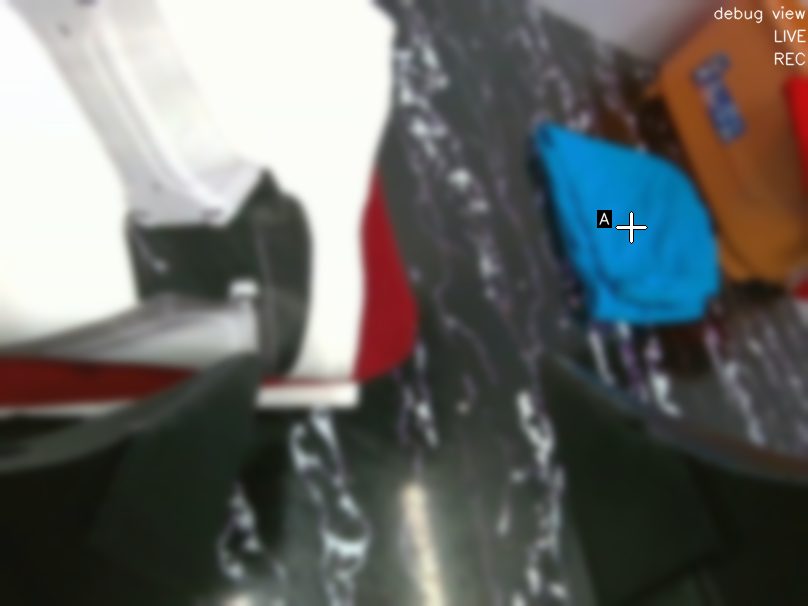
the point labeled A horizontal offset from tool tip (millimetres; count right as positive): 214
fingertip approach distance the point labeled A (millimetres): 277
